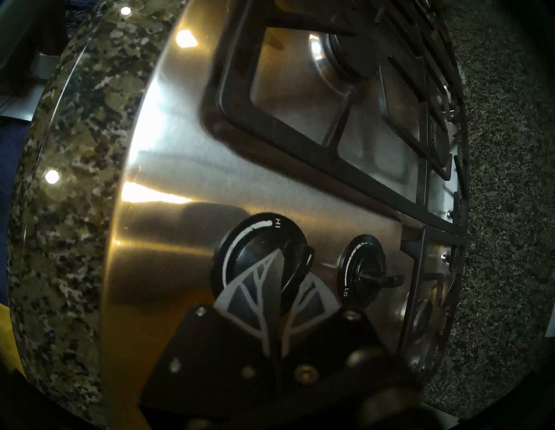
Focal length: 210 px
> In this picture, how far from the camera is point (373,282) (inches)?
6.1
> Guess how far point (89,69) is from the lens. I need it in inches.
3.2
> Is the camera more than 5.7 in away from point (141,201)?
No.
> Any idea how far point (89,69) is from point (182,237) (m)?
0.099
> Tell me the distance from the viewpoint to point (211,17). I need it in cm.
10.6
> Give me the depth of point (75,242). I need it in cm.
8.4
